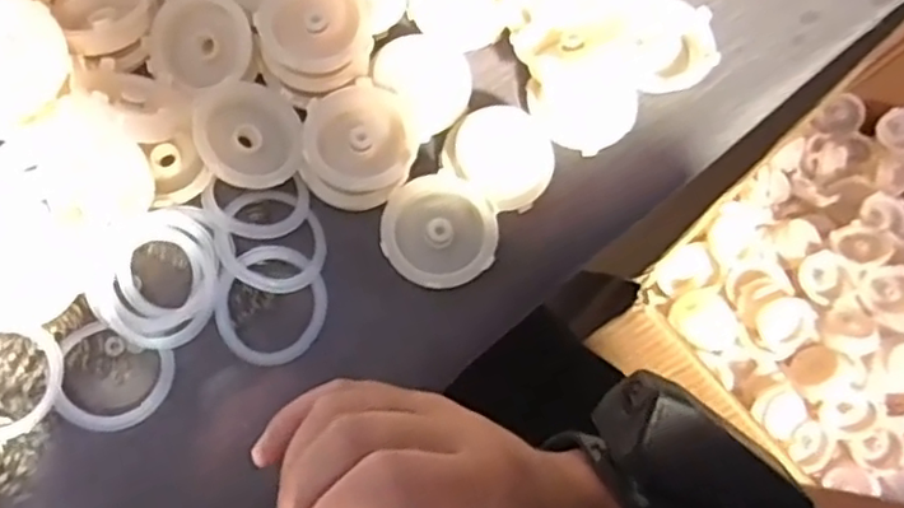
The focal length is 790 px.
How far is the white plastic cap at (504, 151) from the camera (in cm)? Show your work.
Endpoints: (460, 120), (546, 188)
Actual size: about 5.4 cm
Apparent size = sqrt((546 - 460)^2 + (188 - 120)^2) = 110 px
Distance from the camera = focal length * actual size / apparent size = 790 * 5.4 / 110 = 38.8 cm
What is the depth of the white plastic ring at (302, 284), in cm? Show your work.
Endpoints: (213, 313), (326, 313)
Actual size: about 5.3 cm
Apparent size = 326 - 213 = 113 px
Distance from the camera = focal length * actual size / apparent size = 790 * 5.3 / 113 = 37.1 cm
